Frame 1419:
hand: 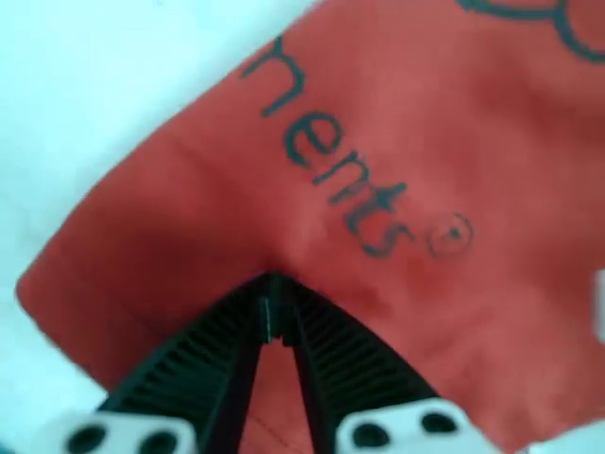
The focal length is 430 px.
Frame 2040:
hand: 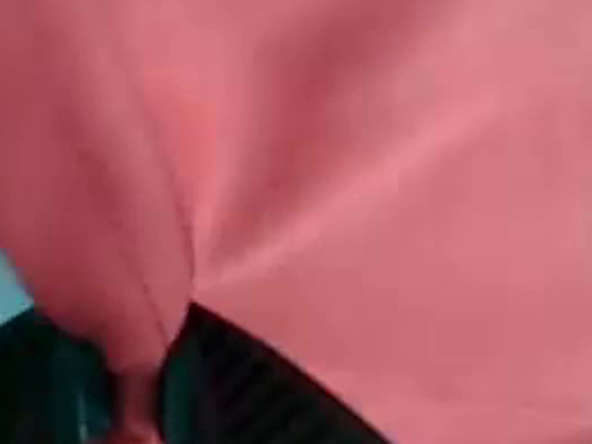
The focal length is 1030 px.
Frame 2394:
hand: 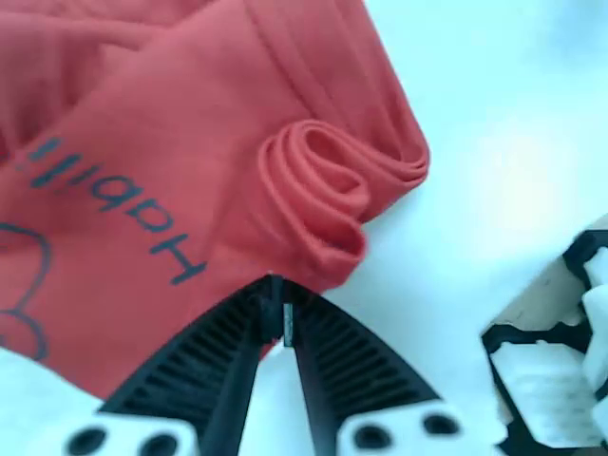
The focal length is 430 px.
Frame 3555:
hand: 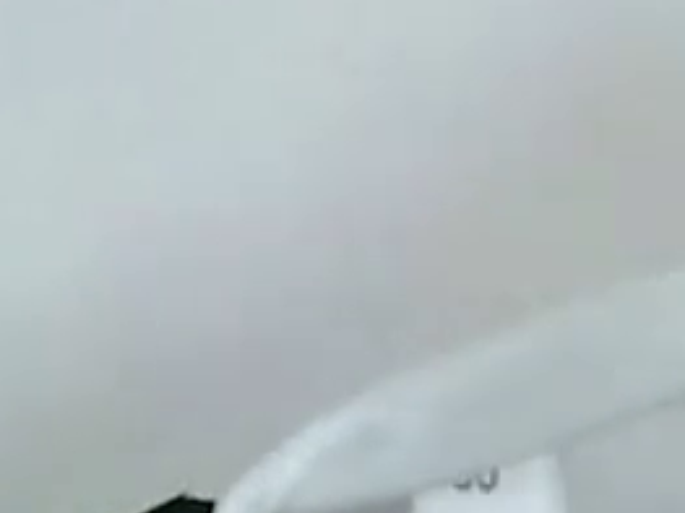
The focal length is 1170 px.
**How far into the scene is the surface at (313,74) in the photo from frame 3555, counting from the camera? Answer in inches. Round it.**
13 inches or so.

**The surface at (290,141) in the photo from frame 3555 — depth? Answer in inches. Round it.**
13 inches or so.

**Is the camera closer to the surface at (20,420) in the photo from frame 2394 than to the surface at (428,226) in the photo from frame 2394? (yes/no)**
No.

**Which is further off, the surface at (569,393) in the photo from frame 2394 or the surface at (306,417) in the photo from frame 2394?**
The surface at (306,417) in the photo from frame 2394 is deeper.

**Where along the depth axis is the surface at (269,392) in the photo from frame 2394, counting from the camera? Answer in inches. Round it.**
Around 8 inches.

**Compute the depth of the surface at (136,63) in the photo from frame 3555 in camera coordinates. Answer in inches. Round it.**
It's roughly 14 inches from the lens.

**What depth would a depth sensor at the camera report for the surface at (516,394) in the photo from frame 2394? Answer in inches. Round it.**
Roughly 7 inches from the viewpoint.

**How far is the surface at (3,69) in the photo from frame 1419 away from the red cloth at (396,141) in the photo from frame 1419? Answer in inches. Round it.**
Just about 4 inches.

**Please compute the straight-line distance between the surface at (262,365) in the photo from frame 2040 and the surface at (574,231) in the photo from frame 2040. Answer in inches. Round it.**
They're about 2 inches apart.

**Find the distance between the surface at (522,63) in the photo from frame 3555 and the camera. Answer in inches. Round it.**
Somewhere near 12 inches.

